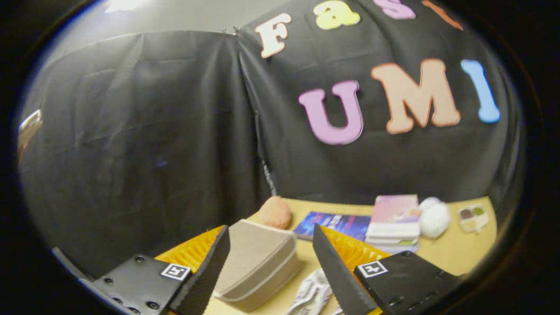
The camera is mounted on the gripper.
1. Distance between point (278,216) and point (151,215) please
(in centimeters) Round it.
The distance is about 58 cm.
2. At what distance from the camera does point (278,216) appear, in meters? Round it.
I'd estimate 0.63 m.
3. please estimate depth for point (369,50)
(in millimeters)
The camera is 544 mm from point (369,50).
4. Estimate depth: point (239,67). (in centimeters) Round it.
The depth is 97 cm.
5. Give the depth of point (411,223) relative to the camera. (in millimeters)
Maybe 329 mm.
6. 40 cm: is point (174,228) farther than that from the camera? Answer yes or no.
yes
